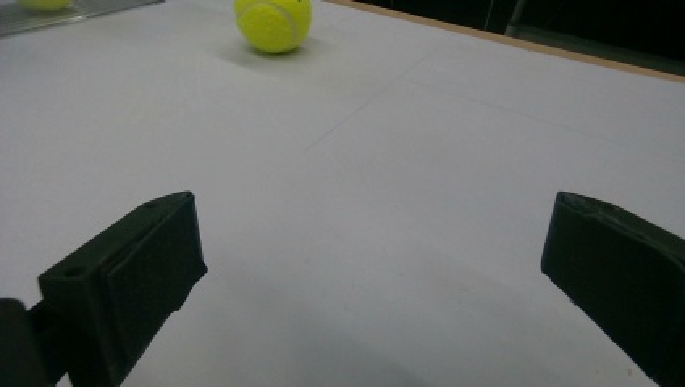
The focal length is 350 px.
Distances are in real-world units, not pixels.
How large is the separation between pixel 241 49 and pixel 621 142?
315mm

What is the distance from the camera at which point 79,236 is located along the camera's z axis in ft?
0.518

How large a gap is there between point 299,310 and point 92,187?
5.13 inches

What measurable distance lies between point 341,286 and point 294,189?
2.52 inches

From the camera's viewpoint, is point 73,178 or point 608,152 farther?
point 608,152

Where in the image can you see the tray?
(71,12)

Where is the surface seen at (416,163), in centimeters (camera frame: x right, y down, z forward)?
(4.5, -1.8, 21.2)

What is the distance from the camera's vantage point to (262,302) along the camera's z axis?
139mm

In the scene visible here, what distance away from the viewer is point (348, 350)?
0.127 metres

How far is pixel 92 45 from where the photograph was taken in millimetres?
314

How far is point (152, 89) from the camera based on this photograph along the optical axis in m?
0.261

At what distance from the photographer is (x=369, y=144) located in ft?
0.734

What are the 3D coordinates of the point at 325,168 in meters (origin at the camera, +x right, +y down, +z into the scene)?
(-0.009, -0.014, 0.204)

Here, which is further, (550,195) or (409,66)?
(409,66)

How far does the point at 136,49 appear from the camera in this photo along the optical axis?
314 mm

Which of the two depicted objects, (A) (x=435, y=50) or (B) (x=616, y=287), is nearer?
(B) (x=616, y=287)

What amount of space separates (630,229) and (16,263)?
20.9 cm

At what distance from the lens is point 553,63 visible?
342mm
